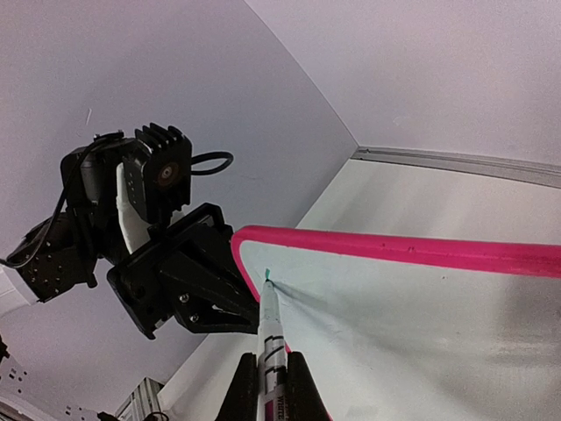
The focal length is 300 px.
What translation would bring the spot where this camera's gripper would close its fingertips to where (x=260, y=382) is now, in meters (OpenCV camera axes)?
(-0.006, 0.001, -0.012)

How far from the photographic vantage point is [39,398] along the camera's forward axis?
28.9 centimetres

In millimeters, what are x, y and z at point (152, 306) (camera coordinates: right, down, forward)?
(-84, 67, 193)

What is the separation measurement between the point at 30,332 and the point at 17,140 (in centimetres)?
37.4

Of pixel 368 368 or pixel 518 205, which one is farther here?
pixel 518 205

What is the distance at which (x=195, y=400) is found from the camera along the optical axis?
1.606 ft

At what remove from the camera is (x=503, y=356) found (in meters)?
0.06

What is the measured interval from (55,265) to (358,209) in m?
0.49

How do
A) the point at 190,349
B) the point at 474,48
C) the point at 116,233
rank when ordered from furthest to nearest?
1. the point at 190,349
2. the point at 474,48
3. the point at 116,233

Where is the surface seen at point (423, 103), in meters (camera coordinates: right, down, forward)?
(0.257, -0.185, 0.451)

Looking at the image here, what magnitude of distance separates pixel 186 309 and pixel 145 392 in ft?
1.80

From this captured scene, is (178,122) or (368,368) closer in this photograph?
(368,368)

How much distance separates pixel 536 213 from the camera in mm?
293

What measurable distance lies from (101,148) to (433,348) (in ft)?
0.81

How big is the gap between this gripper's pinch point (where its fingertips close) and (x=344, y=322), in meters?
0.03

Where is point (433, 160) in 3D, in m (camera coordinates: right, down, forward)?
(0.292, -0.092, 0.496)

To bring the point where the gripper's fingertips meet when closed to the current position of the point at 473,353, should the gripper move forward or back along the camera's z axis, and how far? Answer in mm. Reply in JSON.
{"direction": "back", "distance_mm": 22}

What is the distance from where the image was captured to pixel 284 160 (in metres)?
0.65

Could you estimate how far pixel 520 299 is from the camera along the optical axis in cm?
5.3

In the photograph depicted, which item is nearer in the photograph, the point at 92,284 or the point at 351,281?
the point at 351,281

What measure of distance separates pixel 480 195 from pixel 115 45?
663mm

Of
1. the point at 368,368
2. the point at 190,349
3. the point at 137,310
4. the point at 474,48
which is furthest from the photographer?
the point at 190,349

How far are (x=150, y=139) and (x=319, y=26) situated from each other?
47.3cm

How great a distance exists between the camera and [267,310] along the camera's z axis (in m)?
0.12

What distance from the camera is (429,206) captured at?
1.439 ft

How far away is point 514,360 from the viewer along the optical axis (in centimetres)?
6.1

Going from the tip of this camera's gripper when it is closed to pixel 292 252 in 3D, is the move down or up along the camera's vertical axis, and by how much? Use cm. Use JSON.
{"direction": "up", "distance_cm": 3.6}
